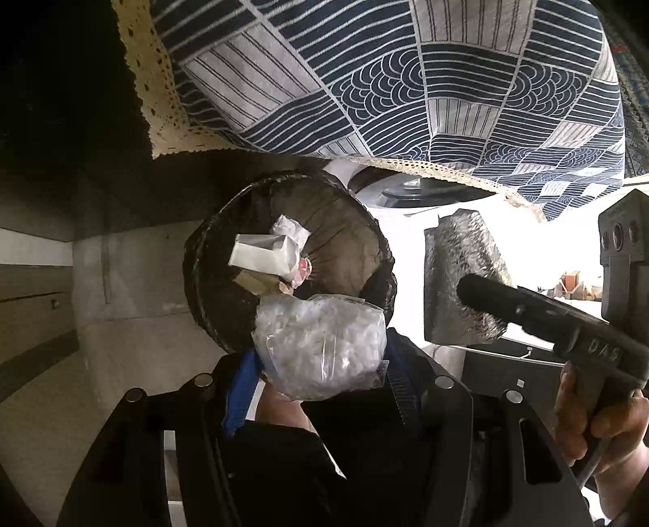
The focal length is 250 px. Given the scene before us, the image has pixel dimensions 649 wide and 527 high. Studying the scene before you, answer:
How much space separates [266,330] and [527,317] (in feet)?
0.407

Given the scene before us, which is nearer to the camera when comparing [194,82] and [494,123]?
[194,82]

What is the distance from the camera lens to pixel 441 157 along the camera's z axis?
11.37 inches

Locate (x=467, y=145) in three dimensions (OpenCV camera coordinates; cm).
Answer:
(17.4, -15.4, 24.3)

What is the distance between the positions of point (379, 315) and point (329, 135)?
0.171m

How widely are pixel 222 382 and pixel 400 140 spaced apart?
0.265 metres

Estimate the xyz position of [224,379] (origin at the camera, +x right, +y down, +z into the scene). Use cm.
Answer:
(-3.5, 3.7, 7.5)

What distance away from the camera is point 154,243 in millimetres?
629

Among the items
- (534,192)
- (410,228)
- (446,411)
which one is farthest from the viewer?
(410,228)

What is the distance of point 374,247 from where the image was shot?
13.43 inches

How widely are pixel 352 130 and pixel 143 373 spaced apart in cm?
87.9

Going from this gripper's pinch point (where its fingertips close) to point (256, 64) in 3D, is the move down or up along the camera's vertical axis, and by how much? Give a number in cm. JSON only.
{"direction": "up", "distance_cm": 14.3}

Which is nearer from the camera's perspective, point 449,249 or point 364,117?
point 449,249

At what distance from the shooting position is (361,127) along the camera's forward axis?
199mm

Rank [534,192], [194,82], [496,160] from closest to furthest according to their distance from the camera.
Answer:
1. [194,82]
2. [496,160]
3. [534,192]

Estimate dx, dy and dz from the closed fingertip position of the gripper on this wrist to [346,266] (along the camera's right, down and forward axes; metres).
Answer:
(0.030, -0.041, 0.241)

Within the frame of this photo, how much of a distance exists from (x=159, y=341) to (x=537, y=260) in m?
1.757

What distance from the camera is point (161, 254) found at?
640 millimetres

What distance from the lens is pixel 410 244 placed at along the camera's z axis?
979 mm

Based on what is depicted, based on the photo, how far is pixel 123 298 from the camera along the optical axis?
0.589m

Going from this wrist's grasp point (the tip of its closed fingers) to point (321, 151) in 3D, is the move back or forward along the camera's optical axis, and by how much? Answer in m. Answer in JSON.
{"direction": "forward", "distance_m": 0.088}

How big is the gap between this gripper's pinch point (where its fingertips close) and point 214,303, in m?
0.173

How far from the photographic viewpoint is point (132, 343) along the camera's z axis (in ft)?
1.966

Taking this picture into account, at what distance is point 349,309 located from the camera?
0.096 metres

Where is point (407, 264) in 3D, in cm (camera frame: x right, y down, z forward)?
(33.2, -2.7, 98.0)

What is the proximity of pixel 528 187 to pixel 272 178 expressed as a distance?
0.488m

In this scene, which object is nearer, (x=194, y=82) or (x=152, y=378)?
(x=194, y=82)
